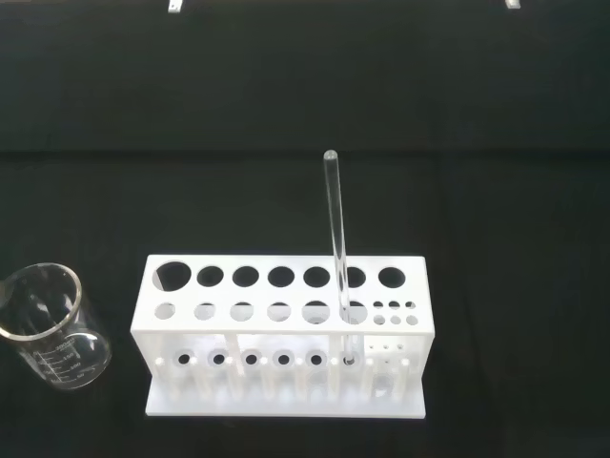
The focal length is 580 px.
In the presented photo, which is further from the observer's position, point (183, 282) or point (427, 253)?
point (427, 253)

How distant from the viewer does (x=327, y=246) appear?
23.20 inches

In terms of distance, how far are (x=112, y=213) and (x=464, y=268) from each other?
0.367 metres

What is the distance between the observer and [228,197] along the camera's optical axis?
2.077 feet

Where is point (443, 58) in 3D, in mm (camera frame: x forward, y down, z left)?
(783, -229, -181)

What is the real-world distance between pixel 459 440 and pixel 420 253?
0.185 m

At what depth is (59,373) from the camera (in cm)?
47.2

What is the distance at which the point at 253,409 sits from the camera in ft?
1.574

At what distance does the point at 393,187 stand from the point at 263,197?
0.143m

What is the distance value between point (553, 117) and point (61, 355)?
1.951 ft

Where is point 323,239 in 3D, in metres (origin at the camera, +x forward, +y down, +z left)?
(0.595, 0.011, -0.016)

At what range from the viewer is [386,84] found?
751 mm

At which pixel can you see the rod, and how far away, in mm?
(335, 249), 382 mm

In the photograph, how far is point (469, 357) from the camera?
0.511 meters

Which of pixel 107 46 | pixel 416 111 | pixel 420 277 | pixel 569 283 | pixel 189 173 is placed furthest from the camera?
pixel 107 46

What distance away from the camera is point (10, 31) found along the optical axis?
831 mm

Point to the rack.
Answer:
(285,339)

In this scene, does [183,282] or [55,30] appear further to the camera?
[55,30]

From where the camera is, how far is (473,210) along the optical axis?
0.617m
